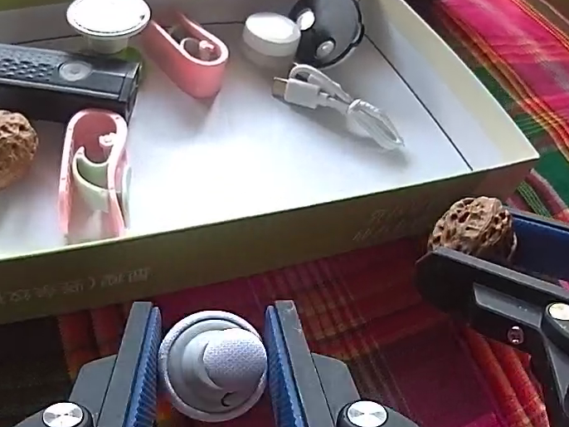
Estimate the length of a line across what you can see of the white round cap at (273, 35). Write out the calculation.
True size ≈ 2.6 cm
Endpoints: (243, 28), (298, 41)
Size in the image = sqrt((298 - 243)^2 + (41 - 28)^2) = 57 px
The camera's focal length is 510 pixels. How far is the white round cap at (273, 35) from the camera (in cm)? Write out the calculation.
Distance = focal length * true size / size in the image = 510 * 2.6 / 57 = 23.3 cm
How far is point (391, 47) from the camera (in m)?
0.255
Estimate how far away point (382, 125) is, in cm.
21.0
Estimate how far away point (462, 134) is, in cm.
21.7
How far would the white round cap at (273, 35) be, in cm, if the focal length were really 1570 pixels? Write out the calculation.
Distance = focal length * true size / size in the image = 1570 * 2.6 / 57 = 71.6 cm
